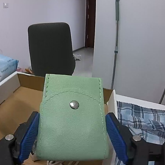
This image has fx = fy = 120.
Q: How far is the wipes pack near (0, 67) from where the picture was taken, in centimeters?
A: approx. 14.4 cm
Q: Camera-to-mint green snap pouch near (72, 120) range, in centimeters?
A: approx. 11.3 cm
Q: Distance from camera: which is greater, the point at (28, 67) or the point at (97, 54)?
A: the point at (28, 67)
Q: Estimate the camera's range to the point at (74, 80). [centimeters]
A: approx. 14.0 cm
